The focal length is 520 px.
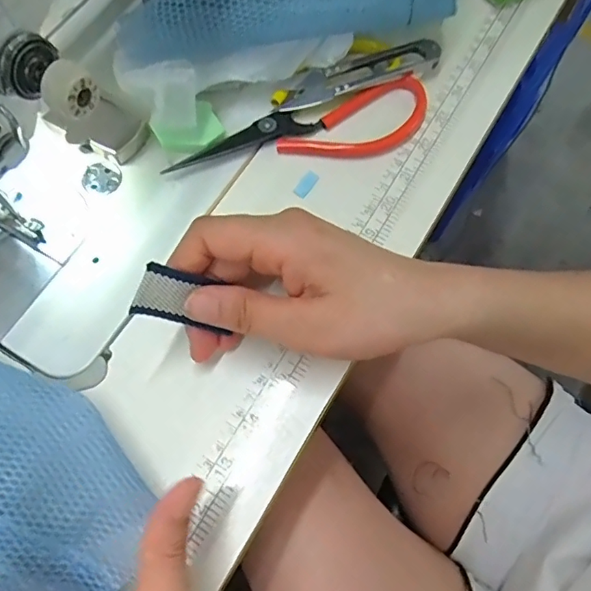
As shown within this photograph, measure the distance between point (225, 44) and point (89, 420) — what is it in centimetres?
24.4

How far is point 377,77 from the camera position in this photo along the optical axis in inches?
13.38

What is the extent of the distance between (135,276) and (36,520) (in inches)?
5.36

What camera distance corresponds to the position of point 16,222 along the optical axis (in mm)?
311

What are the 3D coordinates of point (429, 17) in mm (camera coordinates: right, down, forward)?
(84, -175, 327)

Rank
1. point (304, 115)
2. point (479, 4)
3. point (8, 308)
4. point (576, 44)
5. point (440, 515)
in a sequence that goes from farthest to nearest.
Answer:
point (576, 44) → point (440, 515) → point (479, 4) → point (304, 115) → point (8, 308)

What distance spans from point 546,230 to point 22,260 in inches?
39.43

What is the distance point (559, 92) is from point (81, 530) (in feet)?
3.827

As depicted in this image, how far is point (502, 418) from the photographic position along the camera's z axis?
0.436 metres

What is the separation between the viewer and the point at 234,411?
0.905 feet

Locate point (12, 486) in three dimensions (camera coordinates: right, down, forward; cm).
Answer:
(-12.8, 8.6, 23.5)

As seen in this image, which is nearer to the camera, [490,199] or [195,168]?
[195,168]

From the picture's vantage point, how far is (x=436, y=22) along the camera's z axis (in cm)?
33.4

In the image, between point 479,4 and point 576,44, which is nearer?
point 479,4

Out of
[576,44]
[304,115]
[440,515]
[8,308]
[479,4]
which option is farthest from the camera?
[576,44]

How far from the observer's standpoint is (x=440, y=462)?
1.483 ft

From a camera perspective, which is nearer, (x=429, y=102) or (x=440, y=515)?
(x=429, y=102)

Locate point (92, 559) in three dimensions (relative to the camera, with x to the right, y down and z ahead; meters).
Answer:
(-0.091, 0.118, 0.232)

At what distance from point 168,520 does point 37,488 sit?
78mm

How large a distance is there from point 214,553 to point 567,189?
1011 millimetres

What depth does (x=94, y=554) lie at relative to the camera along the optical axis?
233 millimetres

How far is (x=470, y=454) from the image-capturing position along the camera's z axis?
0.443 meters

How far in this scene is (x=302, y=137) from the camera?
0.334 metres
